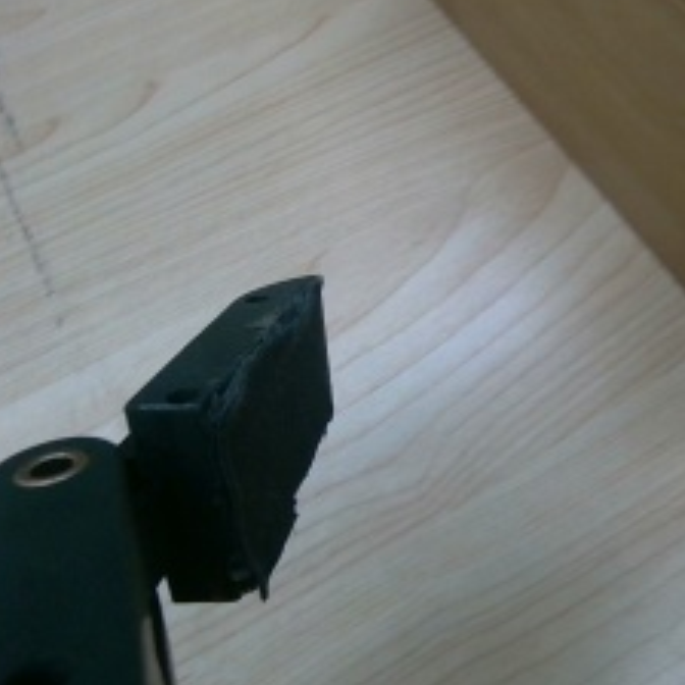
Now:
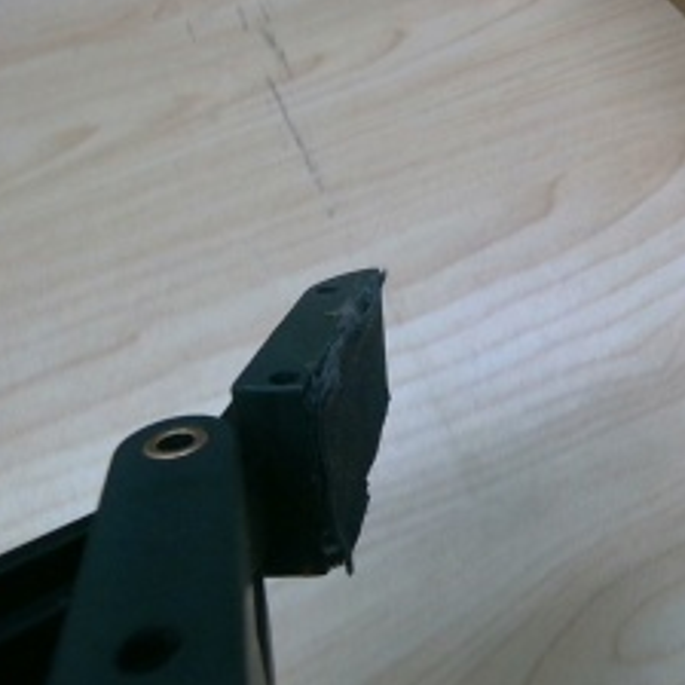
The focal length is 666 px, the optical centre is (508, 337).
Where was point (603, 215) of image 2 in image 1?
[367, 298]
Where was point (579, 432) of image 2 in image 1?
[325, 566]
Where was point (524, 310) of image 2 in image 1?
hidden
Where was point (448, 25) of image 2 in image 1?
[207, 72]
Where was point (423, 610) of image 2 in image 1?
out of view
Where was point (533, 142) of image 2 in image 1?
[294, 213]
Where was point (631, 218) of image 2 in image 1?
[397, 299]
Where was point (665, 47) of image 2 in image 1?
[447, 84]
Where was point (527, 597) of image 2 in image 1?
out of view
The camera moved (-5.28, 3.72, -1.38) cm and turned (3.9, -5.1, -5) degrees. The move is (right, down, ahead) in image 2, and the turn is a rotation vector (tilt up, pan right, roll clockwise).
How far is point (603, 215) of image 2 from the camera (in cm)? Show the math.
In image 1: (367, 298)
Lens distortion: small
With the camera's turn undone = (367, 298) rotated by (-3.9, 5.1, 5) degrees = (430, 334)
Parallax in x = 430 − 603 = -173 px
Pixels from centre = 430 − 508 = -78 px
Depth = (focal length × move right − pixels from centre × move ahead) ÷ parallax = (666 × (-5.28) − (-78) × (-1.38)) ÷ (-173) = (-3516.48 − 107.64) ÷ (-173) = -3624.12 ÷ (-173) = 20.9 cm
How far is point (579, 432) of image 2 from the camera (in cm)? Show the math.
In image 1: (325, 566)
Lens distortion: small
With the camera's turn undone = (325, 566) rotated by (-3.9, 5.1, 5) degrees = (362, 598)
Parallax in x = 362 − 579 = -217 px
Pixels from centre = 362 − 508 = -146 px
Depth = (focal length × move right − pixels from centre × move ahead) ÷ parallax = (666 × (-5.28) − (-146) × (-1.38)) ÷ (-217) = (-3516.48 − 201.48) ÷ (-217) = -3717.96 ÷ (-217) = 17.1 cm
